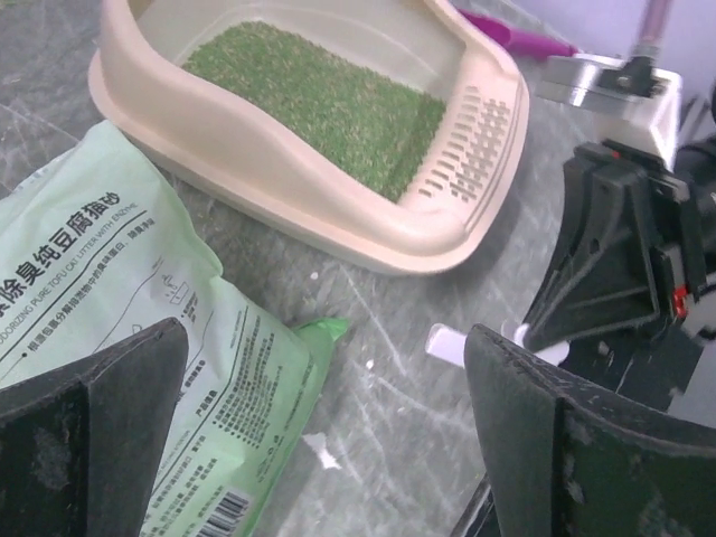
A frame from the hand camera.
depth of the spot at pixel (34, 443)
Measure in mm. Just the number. 74
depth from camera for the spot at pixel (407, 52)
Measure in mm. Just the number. 527
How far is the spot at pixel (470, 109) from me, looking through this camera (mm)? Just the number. 449
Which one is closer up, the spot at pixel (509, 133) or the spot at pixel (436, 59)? spot at pixel (509, 133)
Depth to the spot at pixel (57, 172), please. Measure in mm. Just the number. 281
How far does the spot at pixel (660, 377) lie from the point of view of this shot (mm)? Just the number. 477
